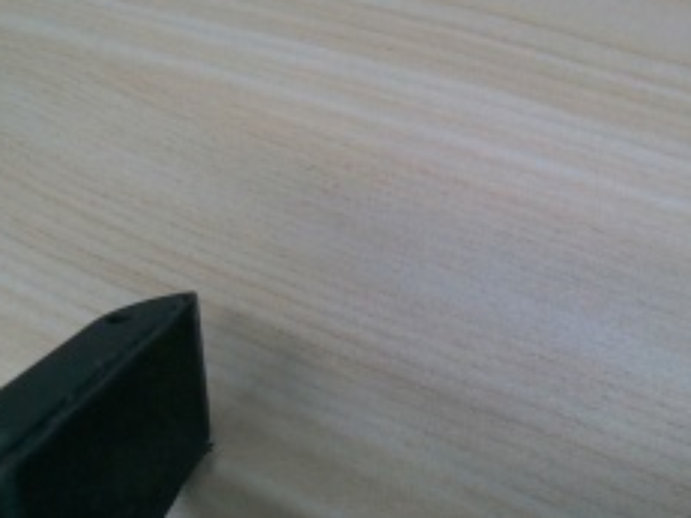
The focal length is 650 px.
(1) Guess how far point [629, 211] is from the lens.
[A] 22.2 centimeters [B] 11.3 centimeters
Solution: B
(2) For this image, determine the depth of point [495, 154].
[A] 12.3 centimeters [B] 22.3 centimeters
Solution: A
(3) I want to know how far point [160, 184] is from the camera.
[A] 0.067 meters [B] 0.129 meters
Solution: B
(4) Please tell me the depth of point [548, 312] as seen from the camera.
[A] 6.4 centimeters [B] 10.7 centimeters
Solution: B
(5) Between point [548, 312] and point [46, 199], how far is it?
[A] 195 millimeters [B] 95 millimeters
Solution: B
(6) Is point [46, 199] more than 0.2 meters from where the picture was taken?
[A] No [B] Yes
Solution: A
